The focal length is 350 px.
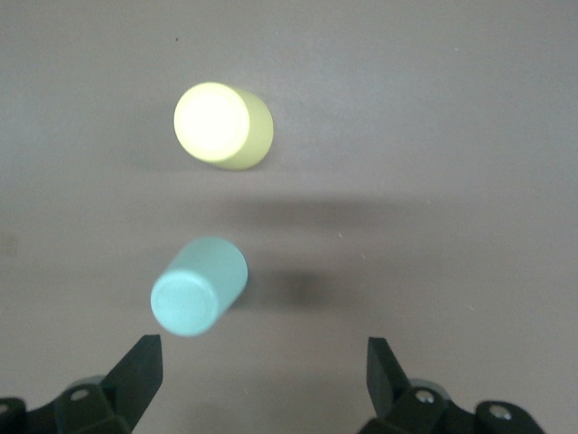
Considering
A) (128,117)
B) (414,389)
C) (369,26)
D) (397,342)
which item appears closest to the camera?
(414,389)

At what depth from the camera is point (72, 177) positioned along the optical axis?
0.35m

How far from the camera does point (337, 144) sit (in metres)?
0.33

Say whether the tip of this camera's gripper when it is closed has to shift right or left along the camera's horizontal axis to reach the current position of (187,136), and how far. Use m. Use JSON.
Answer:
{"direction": "left", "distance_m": 0.065}

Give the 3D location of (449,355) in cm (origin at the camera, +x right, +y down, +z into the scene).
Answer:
(16.6, 14.4, 36.4)

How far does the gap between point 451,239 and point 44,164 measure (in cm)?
41.3

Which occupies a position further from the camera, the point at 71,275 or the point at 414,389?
the point at 71,275

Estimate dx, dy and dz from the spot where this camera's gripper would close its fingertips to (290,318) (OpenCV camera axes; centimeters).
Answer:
(1.0, 4.5, 20.2)

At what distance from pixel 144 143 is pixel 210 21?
0.13m

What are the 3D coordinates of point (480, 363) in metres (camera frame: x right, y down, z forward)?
(0.199, 0.153, 0.364)

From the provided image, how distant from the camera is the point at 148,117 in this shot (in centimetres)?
33.6

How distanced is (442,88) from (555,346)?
11.32 inches

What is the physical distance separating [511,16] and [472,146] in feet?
0.38

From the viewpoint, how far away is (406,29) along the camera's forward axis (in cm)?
31.2

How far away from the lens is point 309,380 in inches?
14.84

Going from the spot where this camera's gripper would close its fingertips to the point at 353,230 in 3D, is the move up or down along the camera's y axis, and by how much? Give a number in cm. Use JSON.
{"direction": "up", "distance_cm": 4.8}

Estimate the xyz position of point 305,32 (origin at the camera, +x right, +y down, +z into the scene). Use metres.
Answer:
(0.013, -0.169, 0.316)

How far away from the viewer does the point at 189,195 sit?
34.8 centimetres

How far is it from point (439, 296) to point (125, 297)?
0.33m

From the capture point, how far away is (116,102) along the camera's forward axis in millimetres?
335

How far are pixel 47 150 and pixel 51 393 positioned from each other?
10.79 inches

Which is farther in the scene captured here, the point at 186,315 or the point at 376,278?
the point at 376,278

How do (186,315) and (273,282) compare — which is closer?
(186,315)

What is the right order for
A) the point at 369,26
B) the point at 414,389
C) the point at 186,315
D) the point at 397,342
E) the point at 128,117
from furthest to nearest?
the point at 397,342, the point at 128,117, the point at 369,26, the point at 186,315, the point at 414,389

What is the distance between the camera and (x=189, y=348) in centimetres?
37.7

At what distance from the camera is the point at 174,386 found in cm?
38.7

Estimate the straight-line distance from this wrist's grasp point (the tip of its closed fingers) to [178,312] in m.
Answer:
0.14
